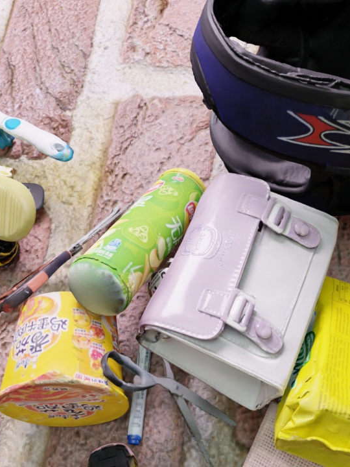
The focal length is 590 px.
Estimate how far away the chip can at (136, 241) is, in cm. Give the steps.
Edge pixels: (79, 303), (202, 181)
Physical size across the line of sight ~ 19.4 cm
Size in pixels = sqrt((202 - 79)**2 + (303 - 181)**2) = 173 px
Depth = focal length * physical size / size in pixels = 590 * 19.4 / 173 = 66.2 cm
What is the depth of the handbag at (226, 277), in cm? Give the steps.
Edge pixels: (290, 199), (199, 380)
Physical size across the line of sight ~ 20.1 cm
Size in pixels = sqrt((290 - 199)**2 + (380 - 199)**2) = 203 px
Depth = focal length * physical size / size in pixels = 590 * 20.1 / 203 = 58.4 cm
